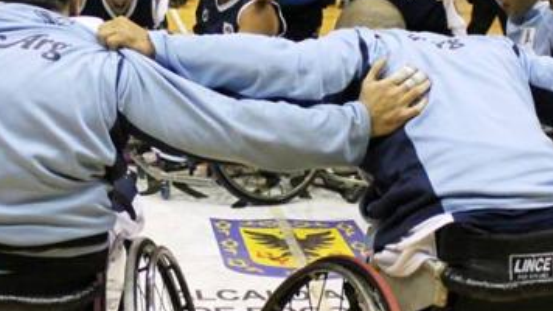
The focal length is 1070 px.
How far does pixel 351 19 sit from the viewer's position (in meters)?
4.03

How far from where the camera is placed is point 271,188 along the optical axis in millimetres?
4524

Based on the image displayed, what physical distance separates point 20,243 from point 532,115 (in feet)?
3.33

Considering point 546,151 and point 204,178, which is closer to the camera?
point 546,151

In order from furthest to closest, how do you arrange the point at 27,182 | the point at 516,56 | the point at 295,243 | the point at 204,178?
1. the point at 204,178
2. the point at 295,243
3. the point at 516,56
4. the point at 27,182

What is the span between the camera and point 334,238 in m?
4.13

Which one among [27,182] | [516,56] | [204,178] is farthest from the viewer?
[204,178]

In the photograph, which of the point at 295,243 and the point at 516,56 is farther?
the point at 295,243

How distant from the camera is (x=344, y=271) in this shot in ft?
6.61

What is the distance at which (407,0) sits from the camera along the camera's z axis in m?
4.48

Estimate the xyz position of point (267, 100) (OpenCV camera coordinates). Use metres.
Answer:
(-0.02, -0.11, 2.09)

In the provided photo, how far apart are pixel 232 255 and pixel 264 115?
191 cm

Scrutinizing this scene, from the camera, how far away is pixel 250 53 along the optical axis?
2.10m

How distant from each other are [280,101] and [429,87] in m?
0.29

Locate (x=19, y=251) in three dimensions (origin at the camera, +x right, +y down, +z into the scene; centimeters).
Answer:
(-47, 17, 192)

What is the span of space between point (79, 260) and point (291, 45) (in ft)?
1.96

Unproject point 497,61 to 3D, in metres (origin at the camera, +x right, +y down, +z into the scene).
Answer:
(0.44, -0.19, 2.19)

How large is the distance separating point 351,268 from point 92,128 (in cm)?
54

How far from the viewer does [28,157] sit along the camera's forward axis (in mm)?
1860

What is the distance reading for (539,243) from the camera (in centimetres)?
201

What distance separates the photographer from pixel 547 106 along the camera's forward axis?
2294 millimetres

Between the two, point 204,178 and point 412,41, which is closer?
point 412,41

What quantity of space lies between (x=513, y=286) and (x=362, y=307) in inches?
10.6
